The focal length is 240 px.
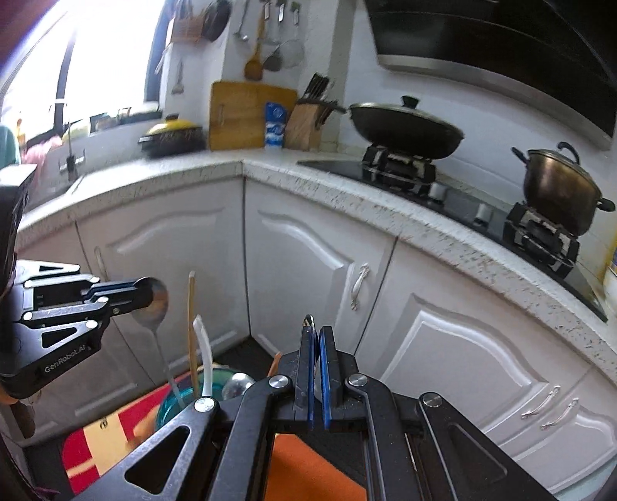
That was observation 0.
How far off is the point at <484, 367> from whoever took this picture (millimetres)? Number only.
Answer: 310
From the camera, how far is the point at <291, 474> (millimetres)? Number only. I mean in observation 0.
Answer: 230
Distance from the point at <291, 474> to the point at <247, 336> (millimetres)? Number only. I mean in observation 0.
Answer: 783
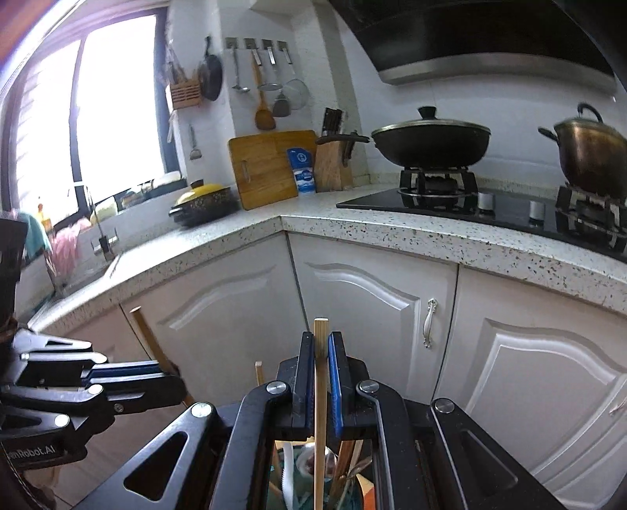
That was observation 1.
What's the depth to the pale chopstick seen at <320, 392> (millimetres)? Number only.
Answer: 116
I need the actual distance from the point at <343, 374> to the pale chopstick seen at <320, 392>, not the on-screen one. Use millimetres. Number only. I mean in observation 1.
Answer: 34
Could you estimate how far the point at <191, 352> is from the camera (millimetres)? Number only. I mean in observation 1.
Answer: 543
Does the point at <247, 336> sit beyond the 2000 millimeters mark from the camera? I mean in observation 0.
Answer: nope
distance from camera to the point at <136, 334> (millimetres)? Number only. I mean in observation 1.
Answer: 439
